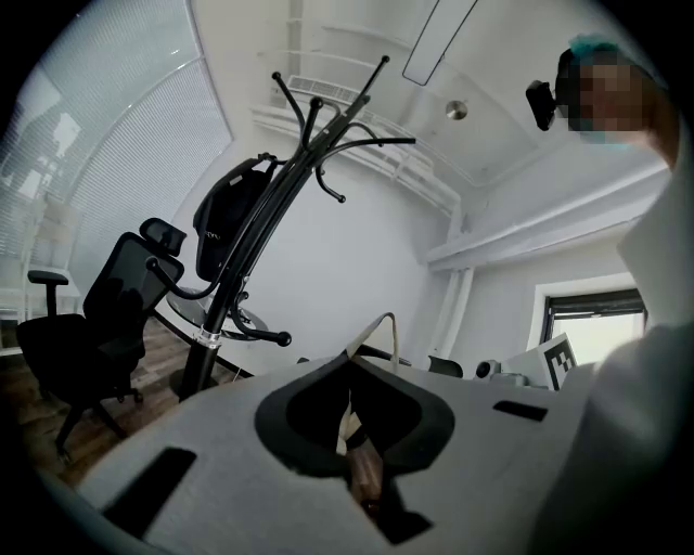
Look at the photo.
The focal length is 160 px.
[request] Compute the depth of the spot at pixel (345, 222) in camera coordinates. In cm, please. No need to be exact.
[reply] Looks like 182 centimetres.
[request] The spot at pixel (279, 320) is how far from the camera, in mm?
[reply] It's 1562 millimetres away.
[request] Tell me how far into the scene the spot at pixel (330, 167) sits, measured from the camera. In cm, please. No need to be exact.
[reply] About 191 centimetres.
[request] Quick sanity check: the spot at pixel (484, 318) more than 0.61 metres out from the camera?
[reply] Yep.
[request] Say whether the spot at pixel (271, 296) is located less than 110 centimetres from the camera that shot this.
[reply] Nope.
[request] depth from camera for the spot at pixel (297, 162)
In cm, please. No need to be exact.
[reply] Around 27 centimetres.
